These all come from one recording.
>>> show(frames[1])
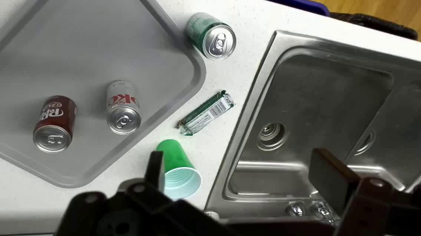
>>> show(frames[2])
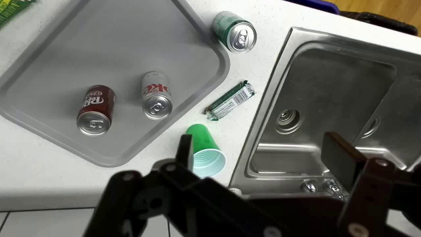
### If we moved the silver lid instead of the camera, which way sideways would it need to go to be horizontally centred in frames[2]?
right

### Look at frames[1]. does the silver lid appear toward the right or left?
left

